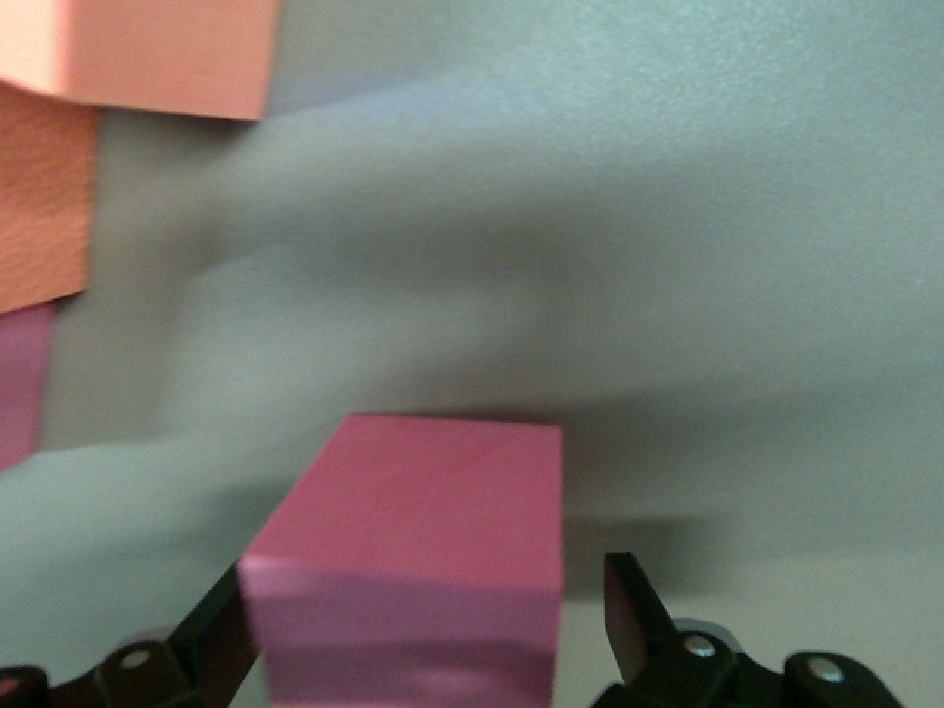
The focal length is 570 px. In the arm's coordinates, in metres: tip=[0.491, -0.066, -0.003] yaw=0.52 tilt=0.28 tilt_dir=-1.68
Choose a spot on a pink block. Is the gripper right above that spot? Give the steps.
Pink block: pixel (404, 574)
Where the gripper would land: (442, 550)
Error right in the picture ≈ 0.007 m (as if seen from straight overhead; perspective puts the point's pixel left of the landing spot)
Error up in the picture ≈ 0.041 m (as if seen from straight overhead; perspective puts the point's pixel below the landing spot)
Picture right, in the arm's axes = (cos(yaw), sin(yaw)) = (cos(0.52), sin(0.52)) = (0.868, 0.497)
Picture up, in the arm's axes = (-sin(yaw), cos(yaw)) = (-0.497, 0.868)
Move = error right × picture right + error up × picture up = 0.007 × (0.868, 0.497) + 0.041 × (-0.497, 0.868) = (-0.014, 0.039) m
Target = tip + move = (0.491, -0.066) + (-0.014, 0.039) = (0.477, -0.027) m
Distance to move = √((-0.014)² + 0.039²) = 0.041 m
Lined up (within 0.02 m)? 0.041 ≥ 0.02, so no
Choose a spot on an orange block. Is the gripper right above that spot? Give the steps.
Orange block: pixel (47, 136)
Where the gripper would land: (442, 550)
Error right in the picture ≈ -0.086 m
Error up in the picture ≈ 0.116 m
Picture right, in the arm's axes = (cos(yaw), sin(yaw)) = (cos(0.52), sin(0.52)) = (0.868, 0.497)
Picture up, in the arm's axes = (-sin(yaw), cos(yaw)) = (-0.497, 0.868)
Move = error right × picture right + error up × picture up = -0.086 × (0.868, 0.497) + 0.116 × (-0.497, 0.868) = (-0.132, 0.058) m
Target = tip + move = (0.491, -0.066) + (-0.132, 0.058) = (0.359, -0.008) m
Distance to move = √((-0.132)² + 0.058²) = 0.144 m
Lined up (within 0.02 m)? 0.144 ≥ 0.02, so no
